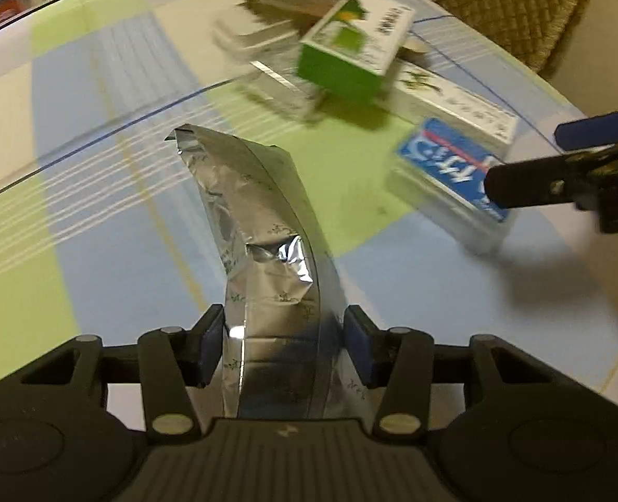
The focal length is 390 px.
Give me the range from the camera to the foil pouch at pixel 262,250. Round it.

About 5 in.

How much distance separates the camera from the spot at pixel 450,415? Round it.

About 7 in.

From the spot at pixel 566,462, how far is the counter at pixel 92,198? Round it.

About 11 in.

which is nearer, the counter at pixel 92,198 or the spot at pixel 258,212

The spot at pixel 258,212.

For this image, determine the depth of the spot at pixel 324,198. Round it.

About 9 in.

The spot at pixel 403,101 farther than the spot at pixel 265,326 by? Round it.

About 6 in.

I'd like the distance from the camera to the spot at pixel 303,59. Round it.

About 9 in.

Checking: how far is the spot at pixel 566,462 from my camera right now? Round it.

About 2 in.

